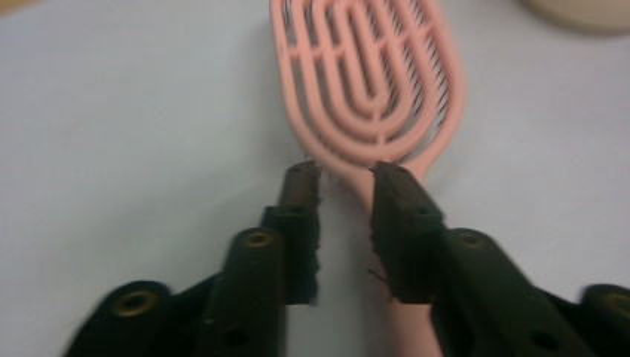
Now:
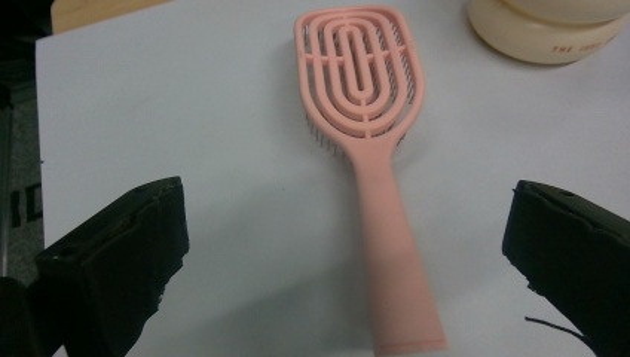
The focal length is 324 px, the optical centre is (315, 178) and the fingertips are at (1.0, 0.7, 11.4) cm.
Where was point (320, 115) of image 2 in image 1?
[315, 139]
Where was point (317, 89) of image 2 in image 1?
[308, 101]
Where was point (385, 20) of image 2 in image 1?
out of view
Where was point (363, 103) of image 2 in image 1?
[376, 116]
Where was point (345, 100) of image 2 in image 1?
[350, 114]
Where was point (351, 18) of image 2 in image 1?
out of view
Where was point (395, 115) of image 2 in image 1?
[424, 131]
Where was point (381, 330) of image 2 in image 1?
out of view
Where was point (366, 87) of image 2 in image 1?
[378, 91]
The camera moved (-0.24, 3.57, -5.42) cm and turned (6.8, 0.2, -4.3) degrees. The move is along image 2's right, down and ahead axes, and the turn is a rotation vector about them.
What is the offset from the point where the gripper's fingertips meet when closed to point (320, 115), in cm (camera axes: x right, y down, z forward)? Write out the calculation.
In image 1: (315, 139)
Lens distortion: small
With the camera's turn undone = (315, 139) rotated by (-6.8, -0.2, 4.3) degrees = (315, 178)
Disparity in y = 178 − 115 = 63 px
Pixels from centre = 178 − 178 = 0 px
Depth = (focal length × move down − pixels from centre × move ahead) / disparity = (324 × 3.57 − 0 × (-5.42)) / 63 = (1156.68 − 0) / 63 = 1156.68 / 63 = 18.4 cm
Right of the camera = (x − centre x) × depth / focal length = (320 − 315) × 18.4 / 324 = 0.3 cm
Down from the camera = (y − centre y) × depth / focal length = (115 − 178) × 18.4 / 324 = -3.6 cm
From the fingertips = (right, down, depth) − fingertips = (0.3, -3.6, 18.4) − (1.0, 0.7, 11.4) = (-0.7, -4.3, 7.0) cm
Would the fingertips close on that exact spot? no
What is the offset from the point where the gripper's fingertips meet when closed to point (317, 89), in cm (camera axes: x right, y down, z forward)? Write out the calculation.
In image 1: (308, 101)
Lens distortion: small
With the camera's turn undone = (308, 101) rotated by (-6.8, -0.2, 4.3) degrees = (311, 140)
Disparity in y = 140 − 89 = 51 px
Pixels from centre = 140 − 178 = -38 px
Depth = (focal length × move down − pixels from centre × move ahead) / disparity = (324 × 3.57 − (-38) × (-5.42)) / 51 = (1156.68 − 205.96) / 51 = 950.72 / 51 = 18.6 cm
Right of the camera = (x − centre x) × depth / focal length = (317 − 315) × 18.6 / 324 = 0.1 cm
Down from the camera = (y − centre y) × depth / focal length = (89 − 178) × 18.6 / 324 = -5.1 cm
From the fingertips = (right, down, depth) − fingertips = (0.1, -5.1, 18.6) − (1.0, 0.7, 11.4) = (-0.9, -5.8, 7.2) cm
Would the fingertips close on that exact spot? no
